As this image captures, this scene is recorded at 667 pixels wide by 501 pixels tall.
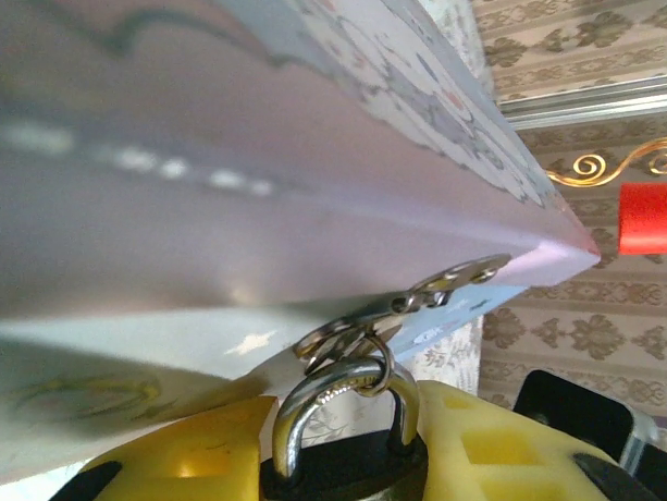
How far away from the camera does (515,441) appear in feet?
0.233

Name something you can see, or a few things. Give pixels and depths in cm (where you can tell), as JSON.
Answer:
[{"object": "padlock", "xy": [345, 467], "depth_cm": 7.8}, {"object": "pastel tin box", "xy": [201, 157]}, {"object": "silvery shackle", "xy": [324, 398]}]

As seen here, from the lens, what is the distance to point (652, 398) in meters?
0.576

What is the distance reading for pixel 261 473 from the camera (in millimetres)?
74

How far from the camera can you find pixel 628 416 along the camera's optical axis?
0.143m

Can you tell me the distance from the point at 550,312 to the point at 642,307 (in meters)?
0.124

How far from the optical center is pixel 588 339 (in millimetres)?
635

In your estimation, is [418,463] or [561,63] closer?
[418,463]

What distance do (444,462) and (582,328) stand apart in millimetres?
686

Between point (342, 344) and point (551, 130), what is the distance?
0.828 metres

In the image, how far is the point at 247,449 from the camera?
7.2 centimetres

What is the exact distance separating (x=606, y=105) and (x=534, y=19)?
0.742 ft

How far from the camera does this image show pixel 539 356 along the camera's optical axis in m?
0.658

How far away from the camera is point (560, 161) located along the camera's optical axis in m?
0.742

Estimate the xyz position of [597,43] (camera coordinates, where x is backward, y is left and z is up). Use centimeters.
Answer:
(-62.7, -39.5, 31.0)

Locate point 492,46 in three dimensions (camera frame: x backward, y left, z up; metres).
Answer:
(-0.666, -0.251, 0.322)

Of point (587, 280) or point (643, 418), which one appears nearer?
point (643, 418)

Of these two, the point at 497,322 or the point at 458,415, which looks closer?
the point at 458,415
